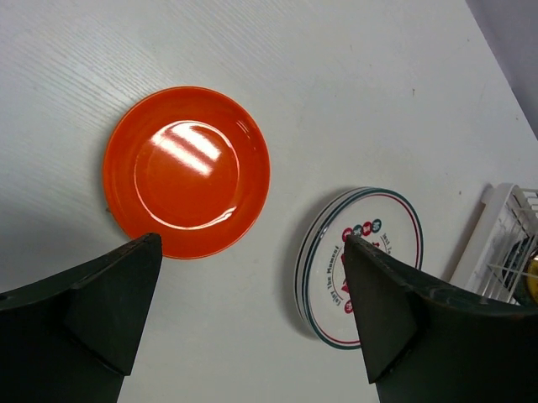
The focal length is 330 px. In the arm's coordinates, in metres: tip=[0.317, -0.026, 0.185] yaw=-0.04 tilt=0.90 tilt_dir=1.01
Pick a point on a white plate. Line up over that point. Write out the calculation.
White plate: pixel (378, 214)
Where the gripper would land: (156, 201)
Offset right in the image ≈ 0.261 m
Offset up in the image ≈ -0.031 m
Image right, in the arm's axes = (cos(yaw), sin(yaw)) = (cos(-0.04), sin(-0.04)) = (0.999, -0.040)
Image up, in the arm's axes = (-sin(yaw), cos(yaw)) = (0.040, 0.999)
Move = offset right × image right + offset up × image up = 0.261 × (0.999, -0.040) + (-0.031) × (0.040, 0.999) = (0.259, -0.041) m
Target = tip + move = (0.317, -0.026) + (0.259, -0.041) = (0.576, -0.067) m
Distance to move = √(0.259² + (-0.041)²) = 0.262 m
Lined up already (within 0.02 m)? 0.262 ≥ 0.02, so no
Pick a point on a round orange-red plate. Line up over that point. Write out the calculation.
Round orange-red plate: pixel (187, 171)
Where the gripper would land: (156, 201)
Offset right in the image ≈ 0.030 m
Offset up in the image ≈ 0.026 m
Image right, in the arm's axes = (cos(yaw), sin(yaw)) = (cos(-0.04), sin(-0.04)) = (0.999, -0.040)
Image up, in the arm's axes = (-sin(yaw), cos(yaw)) = (0.040, 0.999)
Move = offset right × image right + offset up × image up = 0.030 × (0.999, -0.040) + 0.026 × (0.040, 0.999) = (0.031, 0.025) m
Target = tip + move = (0.317, -0.026) + (0.031, 0.025) = (0.348, -0.001) m
Distance to move = √(0.031² + 0.025²) = 0.040 m
Lined up already (within 0.02 m)? 0.040 ≥ 0.02, so no
